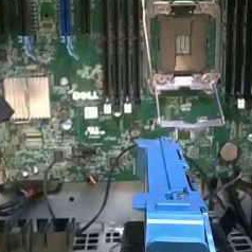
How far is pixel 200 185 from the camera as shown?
0.475 meters

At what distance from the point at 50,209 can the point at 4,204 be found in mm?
52

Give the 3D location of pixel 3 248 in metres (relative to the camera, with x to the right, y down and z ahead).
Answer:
(-0.112, 0.112, 0.387)

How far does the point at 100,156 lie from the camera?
44.9cm

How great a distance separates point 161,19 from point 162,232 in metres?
0.329

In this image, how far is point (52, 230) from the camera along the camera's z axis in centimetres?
38.9

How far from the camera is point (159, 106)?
439 mm

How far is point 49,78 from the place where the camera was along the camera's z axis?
1.407ft

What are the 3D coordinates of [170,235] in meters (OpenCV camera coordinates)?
(0.012, 0.031, 0.116)

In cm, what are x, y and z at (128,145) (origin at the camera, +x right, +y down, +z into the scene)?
(0.3, 2.1, 44.7)

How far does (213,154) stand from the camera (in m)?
0.451

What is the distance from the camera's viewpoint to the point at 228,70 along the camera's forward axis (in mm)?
428

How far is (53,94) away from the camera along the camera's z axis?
43.3cm

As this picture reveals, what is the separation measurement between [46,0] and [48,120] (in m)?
0.121

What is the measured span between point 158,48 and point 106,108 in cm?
8.1

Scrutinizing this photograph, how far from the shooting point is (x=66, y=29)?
0.412 m

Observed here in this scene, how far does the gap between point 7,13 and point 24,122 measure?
110 millimetres

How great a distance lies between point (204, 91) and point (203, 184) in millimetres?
111
